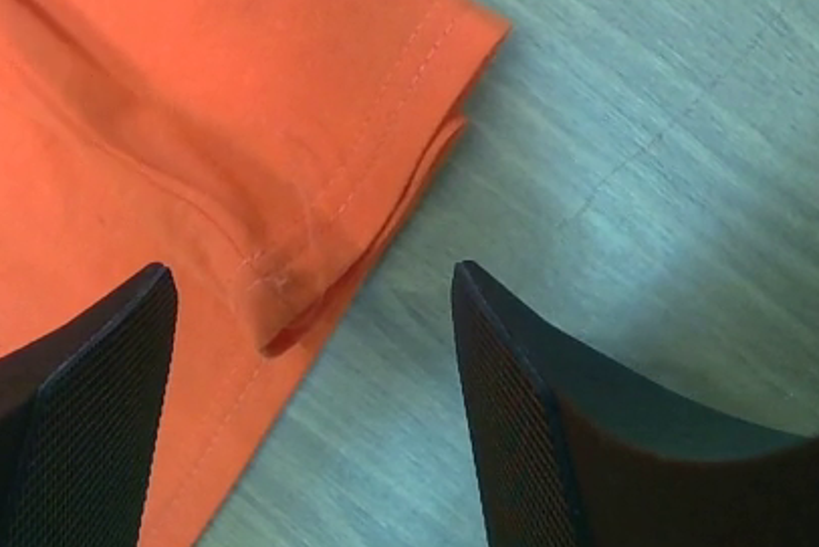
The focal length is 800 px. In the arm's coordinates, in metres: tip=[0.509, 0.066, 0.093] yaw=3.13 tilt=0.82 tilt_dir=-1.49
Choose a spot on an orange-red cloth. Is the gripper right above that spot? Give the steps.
Orange-red cloth: pixel (33, 41)
Where the gripper would land: (347, 233)
Error right in the picture ~ -0.089 m
Error up in the picture ~ 0.055 m
Picture right, in the arm's axes = (cos(yaw), sin(yaw)) = (cos(3.13), sin(3.13)) = (-1.000, 0.012)
Picture up, in the arm's axes = (-sin(yaw), cos(yaw)) = (-0.012, -1.000)
Move = error right * picture right + error up * picture up = -0.089 * (-1.000, 0.012) + 0.055 * (-0.012, -1.000) = (0.088, -0.056) m
Target = tip + move = (0.509, 0.066) + (0.088, -0.056) = (0.597, 0.010) m
Distance to move = sqrt(0.088**2 + (-0.056)**2) = 0.104 m
Lined up (within 0.02 m)? 0.104 >= 0.02, so no
